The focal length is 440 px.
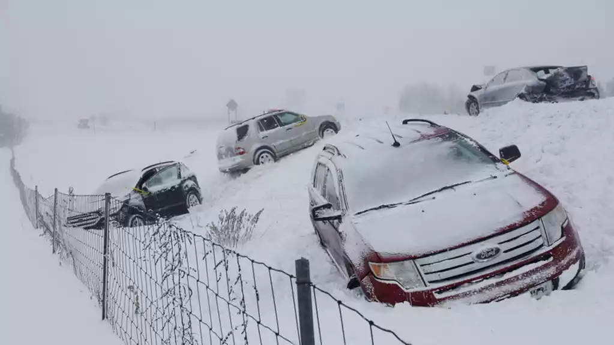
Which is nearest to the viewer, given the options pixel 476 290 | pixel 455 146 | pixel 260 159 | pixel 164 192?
pixel 476 290

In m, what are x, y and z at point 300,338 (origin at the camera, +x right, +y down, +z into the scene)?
(-0.03, 0.80, 2.11)

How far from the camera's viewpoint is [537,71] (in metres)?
12.5

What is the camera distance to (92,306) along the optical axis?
5.49 meters

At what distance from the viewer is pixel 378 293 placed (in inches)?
152

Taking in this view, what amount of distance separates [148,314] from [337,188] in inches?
99.5

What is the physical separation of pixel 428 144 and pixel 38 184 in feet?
87.1

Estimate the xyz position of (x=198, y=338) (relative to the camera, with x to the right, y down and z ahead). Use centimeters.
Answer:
(-101, 154, 405)

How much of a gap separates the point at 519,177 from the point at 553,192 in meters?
2.30

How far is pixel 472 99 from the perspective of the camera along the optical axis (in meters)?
14.7

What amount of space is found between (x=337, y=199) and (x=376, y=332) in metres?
1.92

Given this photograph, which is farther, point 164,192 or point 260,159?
point 260,159

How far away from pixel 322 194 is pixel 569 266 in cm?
313

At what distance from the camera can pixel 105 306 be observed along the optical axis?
16.4ft

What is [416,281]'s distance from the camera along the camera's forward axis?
3.67 m

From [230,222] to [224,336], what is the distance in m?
3.72

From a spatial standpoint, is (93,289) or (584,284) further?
(93,289)

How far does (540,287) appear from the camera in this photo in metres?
3.65

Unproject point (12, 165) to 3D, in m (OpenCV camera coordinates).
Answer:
(-20.57, -0.46, 30.44)

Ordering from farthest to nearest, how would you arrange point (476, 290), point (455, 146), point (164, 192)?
point (164, 192) → point (455, 146) → point (476, 290)

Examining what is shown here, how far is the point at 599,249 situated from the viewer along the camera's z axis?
488cm

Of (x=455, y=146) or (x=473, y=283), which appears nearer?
(x=473, y=283)

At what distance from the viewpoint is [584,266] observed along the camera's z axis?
13.4ft
